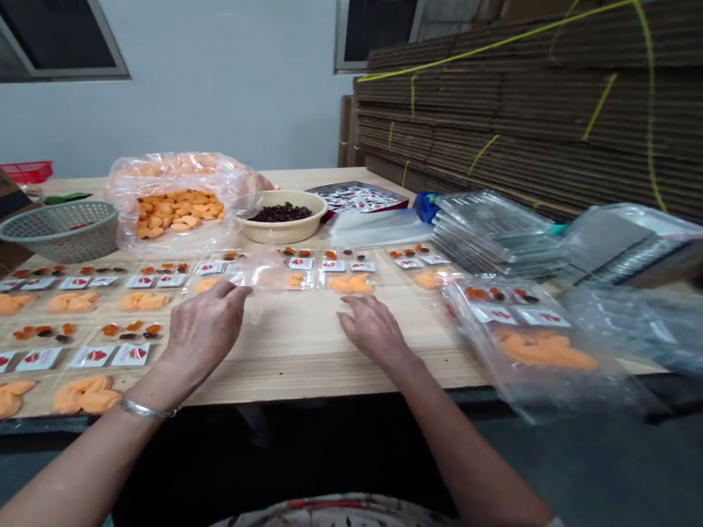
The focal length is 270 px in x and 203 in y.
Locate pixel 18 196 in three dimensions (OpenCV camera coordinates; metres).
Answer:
(-0.771, -0.208, 0.494)

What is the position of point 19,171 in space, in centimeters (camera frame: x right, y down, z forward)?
(-140.7, -52.6, 90.9)

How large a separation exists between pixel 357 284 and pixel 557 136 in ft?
1.775

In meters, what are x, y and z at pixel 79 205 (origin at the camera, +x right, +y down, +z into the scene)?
(-0.687, -0.198, 0.568)

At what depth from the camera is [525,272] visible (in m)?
0.531

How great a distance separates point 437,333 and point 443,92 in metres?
0.785

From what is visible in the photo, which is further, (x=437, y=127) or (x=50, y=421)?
(x=437, y=127)

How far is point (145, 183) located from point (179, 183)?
75mm

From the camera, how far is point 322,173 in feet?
4.240

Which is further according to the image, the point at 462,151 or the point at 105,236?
the point at 462,151

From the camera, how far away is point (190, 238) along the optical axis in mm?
624

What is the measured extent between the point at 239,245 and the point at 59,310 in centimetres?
38.3

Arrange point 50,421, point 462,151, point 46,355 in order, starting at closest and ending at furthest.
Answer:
point 50,421, point 46,355, point 462,151

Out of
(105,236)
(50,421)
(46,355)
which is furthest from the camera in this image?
(105,236)

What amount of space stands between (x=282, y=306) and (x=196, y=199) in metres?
0.544

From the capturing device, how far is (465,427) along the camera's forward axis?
0.952 ft

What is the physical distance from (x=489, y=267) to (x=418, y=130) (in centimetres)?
62.8

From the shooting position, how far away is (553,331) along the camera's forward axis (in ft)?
1.319

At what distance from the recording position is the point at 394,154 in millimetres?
990

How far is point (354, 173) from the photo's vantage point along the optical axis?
1246 mm

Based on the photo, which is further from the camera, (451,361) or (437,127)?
(437,127)

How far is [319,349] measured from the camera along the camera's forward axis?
1.321ft

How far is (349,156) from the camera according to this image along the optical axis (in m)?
1.911
